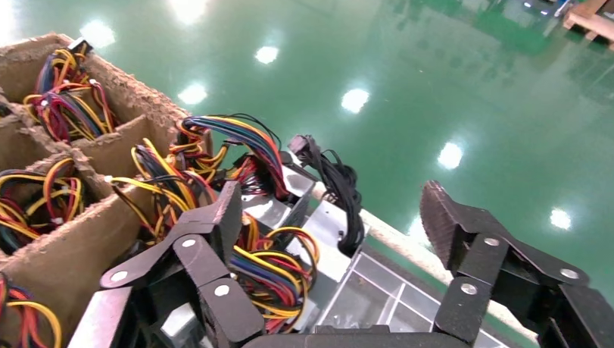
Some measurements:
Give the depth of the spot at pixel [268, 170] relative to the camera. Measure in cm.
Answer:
I'd estimate 34.5 centimetres.
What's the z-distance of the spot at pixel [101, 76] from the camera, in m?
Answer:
0.407 metres or so.
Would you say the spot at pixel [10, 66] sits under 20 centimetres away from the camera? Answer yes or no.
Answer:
no
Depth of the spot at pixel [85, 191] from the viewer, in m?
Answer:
I'd say 0.339 metres.
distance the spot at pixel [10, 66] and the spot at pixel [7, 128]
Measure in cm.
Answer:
Close to 9.9 centimetres.
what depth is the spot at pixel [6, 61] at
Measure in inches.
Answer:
Approximately 15.2 inches.
